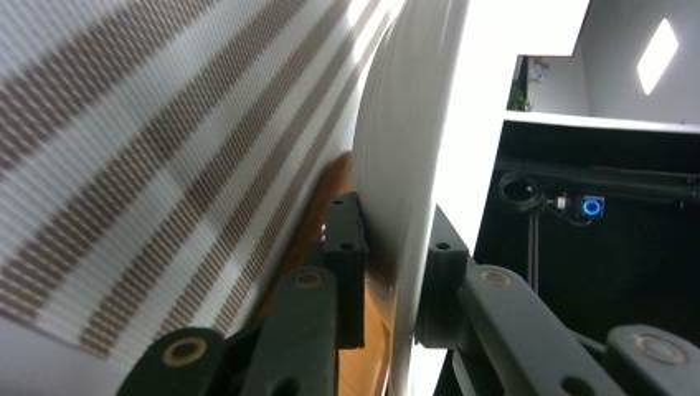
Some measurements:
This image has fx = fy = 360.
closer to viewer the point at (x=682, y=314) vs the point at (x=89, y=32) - The point at (x=89, y=32).
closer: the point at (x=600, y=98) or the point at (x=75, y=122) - The point at (x=75, y=122).
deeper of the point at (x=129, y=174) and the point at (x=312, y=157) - The point at (x=312, y=157).
